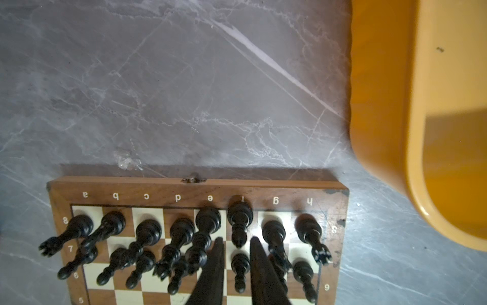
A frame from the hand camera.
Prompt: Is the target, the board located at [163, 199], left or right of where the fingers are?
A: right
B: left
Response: B

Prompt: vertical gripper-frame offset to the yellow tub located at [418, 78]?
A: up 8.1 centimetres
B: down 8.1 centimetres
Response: A

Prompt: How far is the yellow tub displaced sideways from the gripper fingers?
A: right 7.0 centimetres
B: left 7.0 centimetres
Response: A

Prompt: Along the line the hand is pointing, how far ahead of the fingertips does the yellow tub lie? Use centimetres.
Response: 0.7 centimetres

